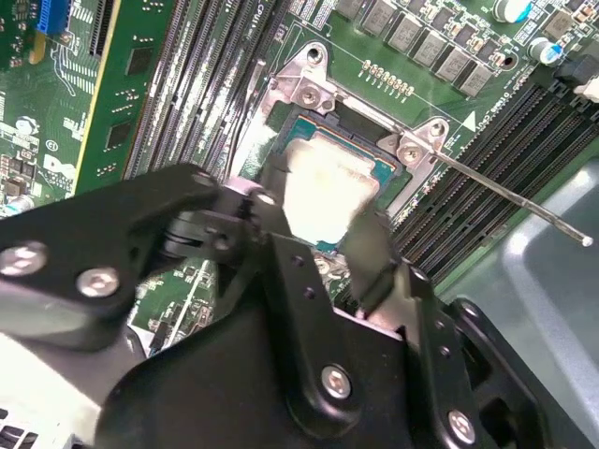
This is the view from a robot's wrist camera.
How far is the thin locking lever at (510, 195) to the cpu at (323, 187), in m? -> Roughly 0.071 m in a straight line.
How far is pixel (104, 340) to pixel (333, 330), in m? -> Roughly 0.041 m in a straight line.
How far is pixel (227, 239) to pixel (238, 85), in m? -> Roughly 0.069 m in a straight line.
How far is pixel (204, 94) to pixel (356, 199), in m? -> Roughly 0.074 m in a straight line.
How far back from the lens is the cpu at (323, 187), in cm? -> Depth: 15.6 cm.
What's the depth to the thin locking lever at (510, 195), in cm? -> Around 10.6 cm.
